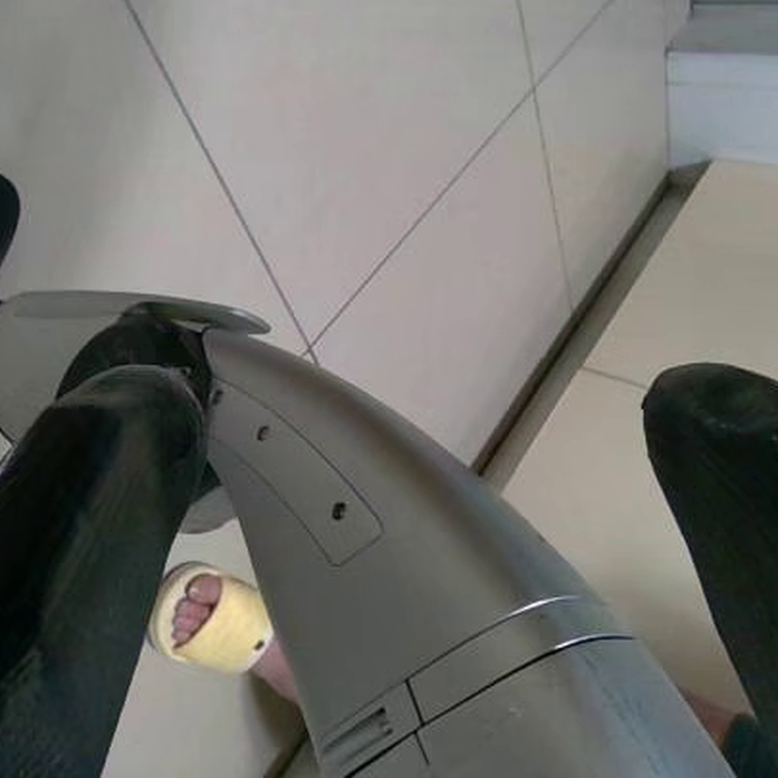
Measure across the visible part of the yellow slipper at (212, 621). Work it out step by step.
Physical span ≈ 9.1 cm
Edge pixels: (198, 666), (228, 574)
Span in the image = sqrt((228 - 198)^2 + (666 - 574)^2) = 97 px
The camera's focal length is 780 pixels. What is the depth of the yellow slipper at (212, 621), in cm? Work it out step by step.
Depth = focal length * physical span / span in the image = 780 * 9.1 / 97 = 73.2 cm
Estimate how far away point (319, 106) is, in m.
0.783
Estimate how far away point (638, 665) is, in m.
0.171
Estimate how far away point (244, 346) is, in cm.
29.4
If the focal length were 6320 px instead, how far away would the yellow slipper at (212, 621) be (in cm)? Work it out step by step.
Depth = focal length * physical span / span in the image = 6320 * 9.1 / 97 = 592.9 cm
